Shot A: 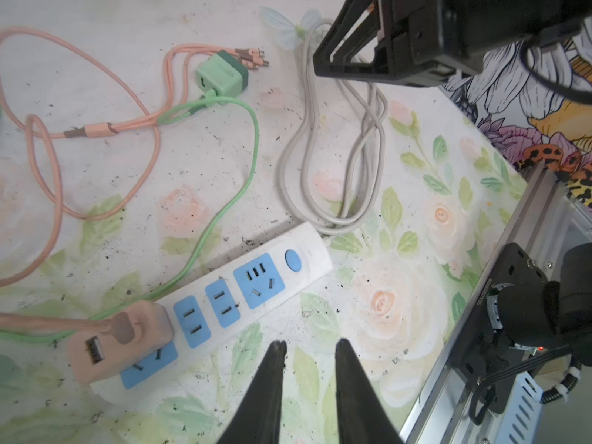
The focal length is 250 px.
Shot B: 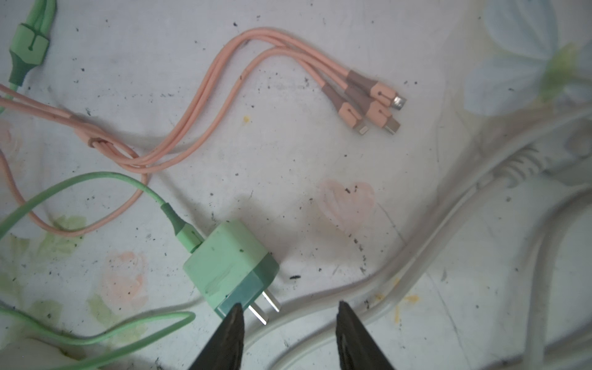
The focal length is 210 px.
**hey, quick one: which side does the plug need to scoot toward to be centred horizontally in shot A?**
right

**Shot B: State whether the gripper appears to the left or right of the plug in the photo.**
left

